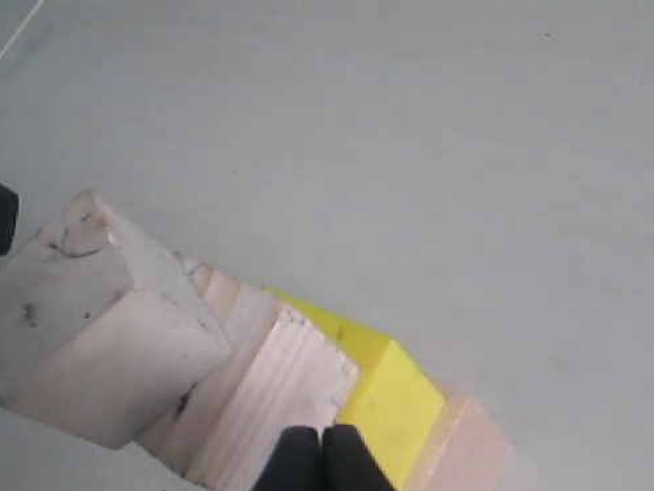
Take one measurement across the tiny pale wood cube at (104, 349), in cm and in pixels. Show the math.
True size ~ 5.3 cm
Edge pixels: (16, 252), (162, 413)
Size in pixels = sqrt((162 - 16)**2 + (413 - 252)**2) = 217 px
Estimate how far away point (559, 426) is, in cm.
30.7
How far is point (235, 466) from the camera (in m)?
0.17
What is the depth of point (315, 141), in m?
0.47
